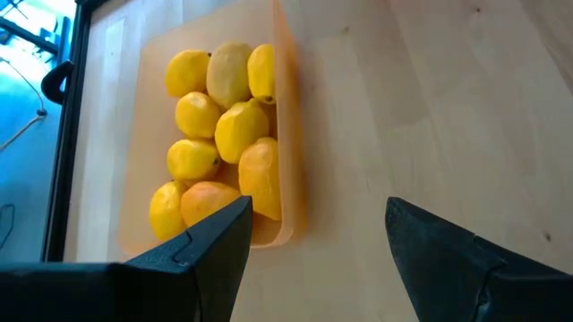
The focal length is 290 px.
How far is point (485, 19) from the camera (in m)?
0.256
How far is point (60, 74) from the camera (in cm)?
51.3
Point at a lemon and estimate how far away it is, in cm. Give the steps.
Pixel: (243, 122)
Edge pixels: (218, 149), (262, 109)
Span in pixels = √((262 - 218)² + (149 - 109)²) = 59 px
Actual span ≈ 5.9 cm
Distance from the camera = focal length · actual span / span in pixels = 290 · 5.9 / 59 = 29.0 cm
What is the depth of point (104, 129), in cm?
45.5
